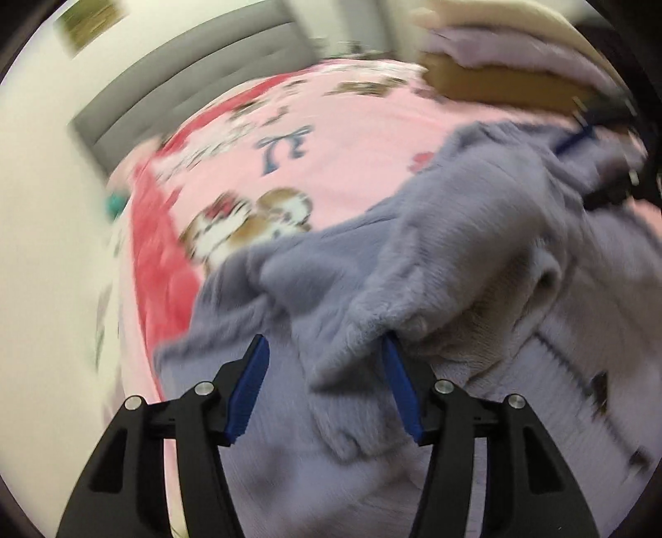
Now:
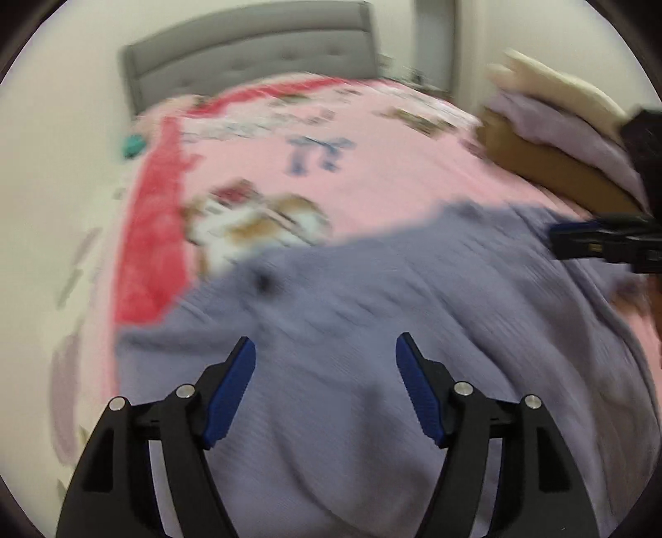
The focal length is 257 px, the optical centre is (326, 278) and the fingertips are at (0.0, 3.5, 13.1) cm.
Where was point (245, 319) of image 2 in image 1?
[258, 316]
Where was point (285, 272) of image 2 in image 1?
[283, 259]
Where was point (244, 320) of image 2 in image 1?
[258, 318]
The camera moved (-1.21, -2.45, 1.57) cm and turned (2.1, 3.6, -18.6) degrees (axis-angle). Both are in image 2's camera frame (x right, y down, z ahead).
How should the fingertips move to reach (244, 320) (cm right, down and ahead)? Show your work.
Same point in image 1: (258, 318)
Lens distortion: too large to triangulate
Depth by eye ≈ 19.2 cm
Right of the camera ≈ -6.5 cm
Down from the camera ≈ 3.3 cm
Offset = (right, down, depth) - fingertips = (-6.5, 3.3, 19.2) - (0.0, 3.5, 13.1) = (-6.5, -0.2, 6.1) cm
If I closed now, would that point be between the fingertips? no
